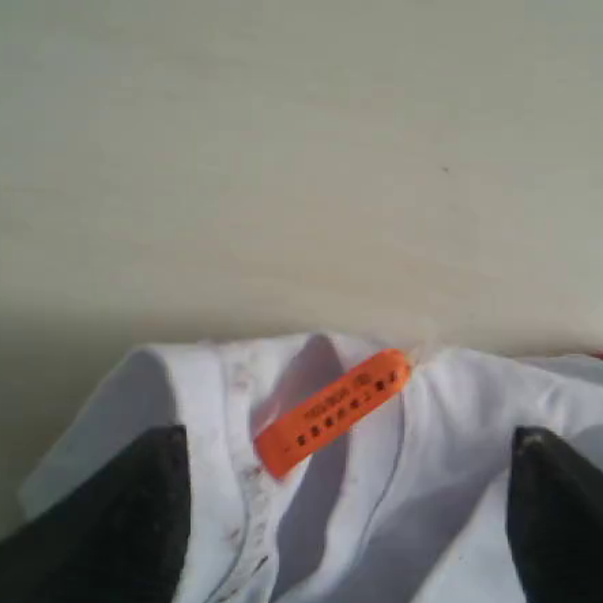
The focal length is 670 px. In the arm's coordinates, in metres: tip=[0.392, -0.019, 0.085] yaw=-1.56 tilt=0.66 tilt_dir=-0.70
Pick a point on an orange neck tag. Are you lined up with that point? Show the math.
Orange neck tag: at (330, 410)
Going straight down, the gripper lands at: (201, 432)
Offset right in the picture ≈ 0.030 m
Offset up in the picture ≈ 0.008 m
Picture right, in the arm's axes = (cos(yaw), sin(yaw)) = (cos(-1.56), sin(-1.56)) = (0.011, -1.000)
Picture up, in the arm's axes = (-sin(yaw), cos(yaw)) = (1.000, 0.011)
Move = offset right × picture right + offset up × picture up = 0.030 × (0.011, -1.000) + 0.008 × (1.000, 0.011) = (0.008, -0.030) m
New position = tip + move = (0.392, -0.019) + (0.008, -0.030) = (0.400, -0.049) m
Length of the move = √(0.008² + (-0.030)²) = 0.031 m
Lined up (within 0.02 m)? 0.031 ≥ 0.02, so no
